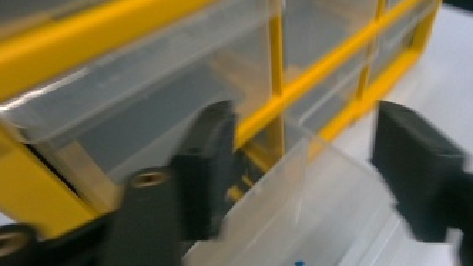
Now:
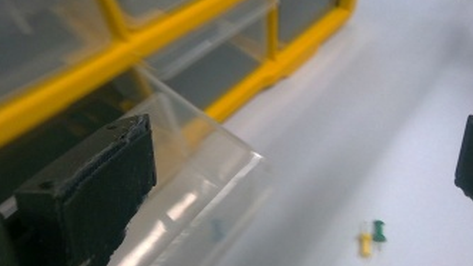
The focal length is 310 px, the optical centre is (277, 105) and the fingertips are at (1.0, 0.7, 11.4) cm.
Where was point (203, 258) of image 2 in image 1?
out of view
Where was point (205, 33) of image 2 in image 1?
[328, 84]
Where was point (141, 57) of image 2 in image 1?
[286, 107]
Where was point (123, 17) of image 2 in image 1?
[282, 77]
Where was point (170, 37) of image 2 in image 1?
[306, 90]
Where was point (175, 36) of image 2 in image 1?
[310, 88]
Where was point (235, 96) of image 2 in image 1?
[330, 132]
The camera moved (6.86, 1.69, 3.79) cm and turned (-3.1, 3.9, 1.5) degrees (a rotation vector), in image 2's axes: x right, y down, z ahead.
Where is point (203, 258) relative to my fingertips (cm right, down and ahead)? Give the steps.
In image 1: out of view, so can't triangulate
Estimated depth ≈ 12.3 cm
Right of the camera = (x − centre x) × depth ÷ focal length = (203 − 277) × 12.3 ÷ 310 = -2.9 cm
Down from the camera = (y − centre y) × depth ÷ focal length = (258 − 105) × 12.3 ÷ 310 = 6.1 cm
From the fingertips = (right, down, depth) − fingertips = (-2.9, 6.1, 12.3) − (1.0, 0.7, 11.4) = (-3.9, 5.4, 0.9) cm
If I closed now, would that point be between the fingertips? no
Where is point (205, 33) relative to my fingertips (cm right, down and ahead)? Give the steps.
In image 1: (328, 84)
Lens distortion: small
Without the rotation = (328, 84) rotated by (3.1, -3.9, -1.5) degrees = (306, 66)
Shift in x = 306 − 205 = 101 px
Pixels from centre = 306 − 277 = 29 px
Depth = (focal length × move right − pixels from centre × move ahead) ÷ shift = (310 × 6.86 − 29 × 3.79) ÷ 101 = (2126.6 − 109.91) ÷ 101 = 2016.69 ÷ 101 = 20.0 cm
Right of the camera = (x − centre x) × depth ÷ focal length = (205 − 277) × 20.0 ÷ 310 = -4.6 cm
Down from the camera = (y − centre y) × depth ÷ focal length = (33 − 105) × 20.0 ÷ 310 = -4.6 cm
From the fingertips = (right, down, depth) − fingertips = (-4.6, -4.6, 20.0) − (1.0, 0.7, 11.4) = (-5.6, -5.3, 8.6) cm
If I closed now, would that point be between the fingertips? no
